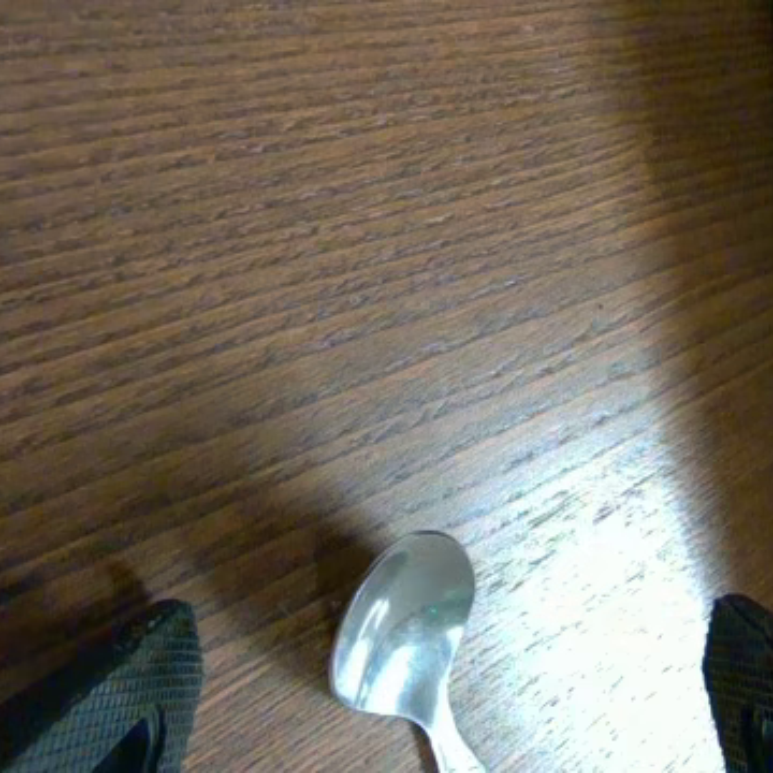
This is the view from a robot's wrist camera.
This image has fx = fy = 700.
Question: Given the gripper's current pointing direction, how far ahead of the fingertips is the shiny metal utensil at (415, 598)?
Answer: 0.016 m

